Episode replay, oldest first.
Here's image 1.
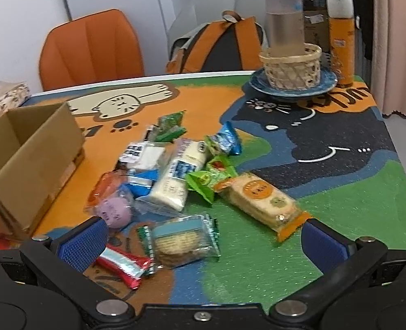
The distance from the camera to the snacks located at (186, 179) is 13.7 in.
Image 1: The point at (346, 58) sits 19.4 in from the camera.
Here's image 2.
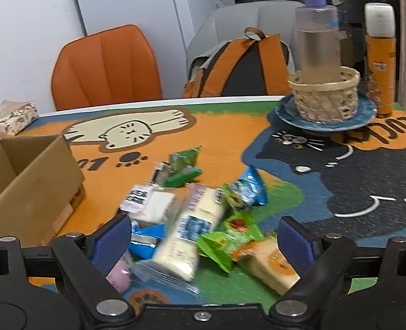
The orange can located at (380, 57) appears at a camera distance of 15.5 in.
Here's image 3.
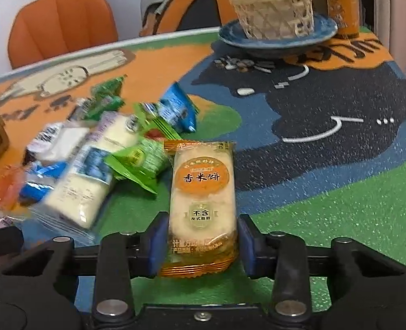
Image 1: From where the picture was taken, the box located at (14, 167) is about 12.7 in away.
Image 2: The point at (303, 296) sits 2.5 in from the camera.
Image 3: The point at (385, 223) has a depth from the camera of 6.4 in.
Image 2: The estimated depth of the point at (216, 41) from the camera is 38.5 in.
